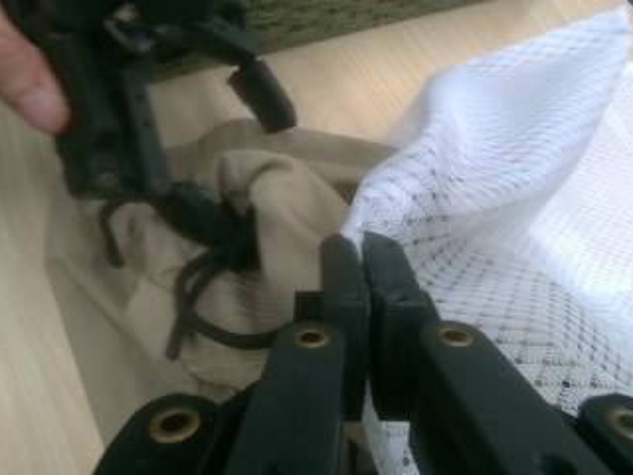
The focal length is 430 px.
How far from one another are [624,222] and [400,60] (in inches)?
7.81

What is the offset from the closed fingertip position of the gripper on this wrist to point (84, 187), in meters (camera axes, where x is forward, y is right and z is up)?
(0.060, -0.102, 0.027)

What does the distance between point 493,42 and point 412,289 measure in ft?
1.14

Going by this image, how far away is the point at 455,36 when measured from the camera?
0.35 metres

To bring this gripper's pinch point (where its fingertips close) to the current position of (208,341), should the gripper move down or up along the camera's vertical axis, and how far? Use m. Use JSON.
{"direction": "down", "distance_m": 0.046}

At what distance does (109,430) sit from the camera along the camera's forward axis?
0.663 feet

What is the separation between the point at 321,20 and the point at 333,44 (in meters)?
0.02

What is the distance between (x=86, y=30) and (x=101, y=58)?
0.01 meters

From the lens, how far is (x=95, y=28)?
156 mm

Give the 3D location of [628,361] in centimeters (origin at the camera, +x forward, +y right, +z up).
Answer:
(24.9, 18.2, -7.2)

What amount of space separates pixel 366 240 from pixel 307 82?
8.96 inches

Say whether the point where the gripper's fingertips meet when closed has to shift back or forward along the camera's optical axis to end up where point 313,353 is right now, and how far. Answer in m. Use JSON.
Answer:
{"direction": "back", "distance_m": 0.046}

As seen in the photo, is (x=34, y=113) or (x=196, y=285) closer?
(x=34, y=113)

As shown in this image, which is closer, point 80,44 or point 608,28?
point 80,44

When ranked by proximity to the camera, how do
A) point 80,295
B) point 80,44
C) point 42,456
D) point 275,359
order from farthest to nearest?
point 80,295
point 42,456
point 80,44
point 275,359

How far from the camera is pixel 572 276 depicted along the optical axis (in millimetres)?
271

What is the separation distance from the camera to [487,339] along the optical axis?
0.07 meters

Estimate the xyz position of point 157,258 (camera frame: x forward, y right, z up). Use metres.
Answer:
(0.225, -0.083, -0.011)

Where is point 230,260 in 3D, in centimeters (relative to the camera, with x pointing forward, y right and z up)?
(22.7, -4.5, -1.2)

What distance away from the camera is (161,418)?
0.06 metres

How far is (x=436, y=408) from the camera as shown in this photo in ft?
0.22

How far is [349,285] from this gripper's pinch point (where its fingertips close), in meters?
0.03

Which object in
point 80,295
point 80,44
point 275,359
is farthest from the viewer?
point 80,295

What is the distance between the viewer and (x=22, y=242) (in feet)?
0.76

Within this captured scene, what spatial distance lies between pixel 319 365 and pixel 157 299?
0.18 metres

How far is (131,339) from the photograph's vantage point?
8.61 inches

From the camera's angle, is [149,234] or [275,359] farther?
[149,234]
